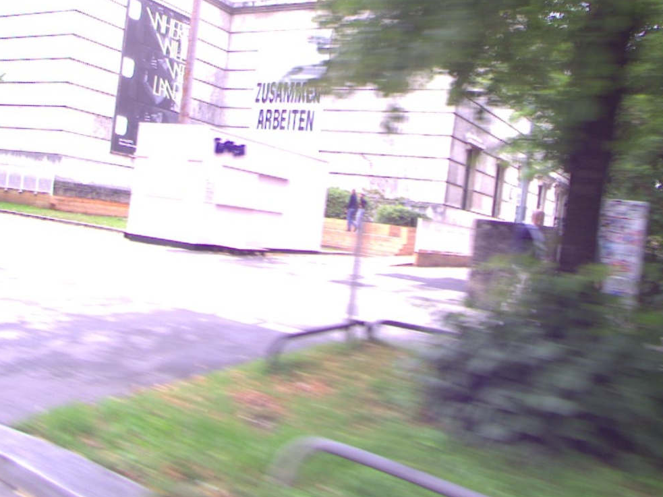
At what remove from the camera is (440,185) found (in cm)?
3244

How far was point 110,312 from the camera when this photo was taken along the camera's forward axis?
25.7 feet

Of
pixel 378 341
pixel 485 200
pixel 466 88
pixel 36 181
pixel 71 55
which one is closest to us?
pixel 466 88

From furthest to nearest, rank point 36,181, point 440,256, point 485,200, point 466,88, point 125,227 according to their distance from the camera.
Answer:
point 485,200, point 36,181, point 440,256, point 125,227, point 466,88

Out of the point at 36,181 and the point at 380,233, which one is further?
the point at 36,181

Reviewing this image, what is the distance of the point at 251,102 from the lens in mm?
38911

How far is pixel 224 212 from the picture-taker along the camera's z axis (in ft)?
58.8

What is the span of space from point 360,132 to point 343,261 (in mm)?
16585

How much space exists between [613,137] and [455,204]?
2949 cm

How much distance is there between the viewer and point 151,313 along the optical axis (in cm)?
801

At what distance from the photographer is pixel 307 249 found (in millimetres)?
21611

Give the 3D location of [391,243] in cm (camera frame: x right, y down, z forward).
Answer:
(224, -17, 2458)

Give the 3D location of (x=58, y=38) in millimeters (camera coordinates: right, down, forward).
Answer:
(-12911, -9581, 31700)

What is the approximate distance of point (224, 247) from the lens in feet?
58.3

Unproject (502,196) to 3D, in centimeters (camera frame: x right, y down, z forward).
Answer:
(1044, -303, 4002)

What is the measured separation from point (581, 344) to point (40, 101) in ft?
108

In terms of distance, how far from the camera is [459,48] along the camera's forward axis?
2745 millimetres

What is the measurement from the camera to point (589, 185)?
454 cm

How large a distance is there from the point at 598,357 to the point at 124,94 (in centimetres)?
3334

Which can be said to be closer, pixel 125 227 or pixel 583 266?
pixel 583 266

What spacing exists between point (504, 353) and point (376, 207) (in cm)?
3020

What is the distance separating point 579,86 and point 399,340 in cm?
333

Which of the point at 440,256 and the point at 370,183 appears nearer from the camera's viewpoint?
the point at 440,256
